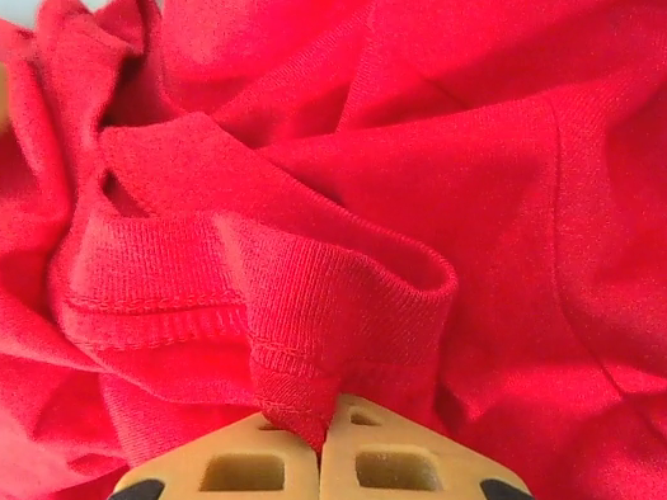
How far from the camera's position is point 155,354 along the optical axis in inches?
4.17

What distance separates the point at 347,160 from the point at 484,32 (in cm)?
3.9

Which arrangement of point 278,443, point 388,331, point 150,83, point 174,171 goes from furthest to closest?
point 150,83
point 174,171
point 388,331
point 278,443

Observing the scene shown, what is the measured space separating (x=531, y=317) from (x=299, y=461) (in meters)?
0.065

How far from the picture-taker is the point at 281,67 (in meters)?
0.128

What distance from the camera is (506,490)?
6.2 centimetres

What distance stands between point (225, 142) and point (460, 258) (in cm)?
6.0

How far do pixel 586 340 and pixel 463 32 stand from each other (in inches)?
2.77

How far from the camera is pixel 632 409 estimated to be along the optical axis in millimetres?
109

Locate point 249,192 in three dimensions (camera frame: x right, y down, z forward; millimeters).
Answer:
(-19, -13, 112)

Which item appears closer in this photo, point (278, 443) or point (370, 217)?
point (278, 443)

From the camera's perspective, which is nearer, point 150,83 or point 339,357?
point 339,357

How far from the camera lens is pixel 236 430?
0.077 m

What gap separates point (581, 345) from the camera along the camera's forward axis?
10.9 cm

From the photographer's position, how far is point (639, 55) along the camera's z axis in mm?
98

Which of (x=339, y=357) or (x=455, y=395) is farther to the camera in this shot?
(x=455, y=395)

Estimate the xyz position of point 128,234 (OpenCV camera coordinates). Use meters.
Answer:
(-0.042, -0.003, 0.101)

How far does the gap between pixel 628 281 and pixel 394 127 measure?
0.189 feet

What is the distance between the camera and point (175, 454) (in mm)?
70

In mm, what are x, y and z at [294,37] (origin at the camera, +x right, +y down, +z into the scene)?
(-10, -54, 126)

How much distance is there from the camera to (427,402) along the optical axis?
111 millimetres

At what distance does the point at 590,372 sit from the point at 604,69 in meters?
0.064

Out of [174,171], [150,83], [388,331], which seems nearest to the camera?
[388,331]
